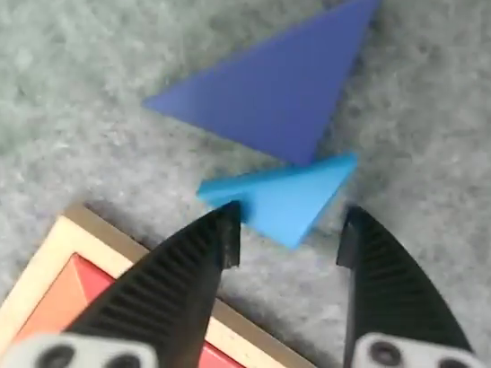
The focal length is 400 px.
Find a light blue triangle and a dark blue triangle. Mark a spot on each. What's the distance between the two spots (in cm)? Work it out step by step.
Light blue triangle: pixel (284, 193), depth ≈ 12.0 cm
Dark blue triangle: pixel (279, 85), depth ≈ 10.9 cm
Offset in the image plane ≈ 3.0 cm
Depth offset = 12.0 - 10.9 = 1.1 cm
Distance = sqrt(offset in the image plane^2 + depth offset^2) = sqrt(3.0^2 + 1.1^2) = 3.2 cm
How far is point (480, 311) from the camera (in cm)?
13.1
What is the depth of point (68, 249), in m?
0.13
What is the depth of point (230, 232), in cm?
11.4
